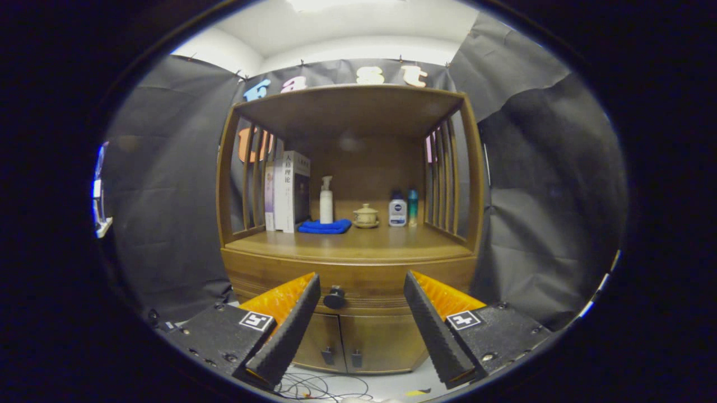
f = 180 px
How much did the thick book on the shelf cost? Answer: Can't tell from the photo.
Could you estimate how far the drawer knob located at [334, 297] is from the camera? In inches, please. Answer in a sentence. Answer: Relative to the camera, the drawer knob located at [334, 297] sits at a depth of 10.1 inches.
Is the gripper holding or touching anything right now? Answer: No, its jaws are open and there is nothing between them.
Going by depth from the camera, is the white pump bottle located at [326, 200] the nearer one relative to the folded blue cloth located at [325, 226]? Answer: no
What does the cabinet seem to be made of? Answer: It seems to be made of brown wood.
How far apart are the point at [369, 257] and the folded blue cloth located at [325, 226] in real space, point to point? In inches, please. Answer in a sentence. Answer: The distance separating the point at [369, 257] and the folded blue cloth located at [325, 226] is roughly 8.8 inches.
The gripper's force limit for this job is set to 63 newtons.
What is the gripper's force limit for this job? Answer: The force limit is 63 newtons.
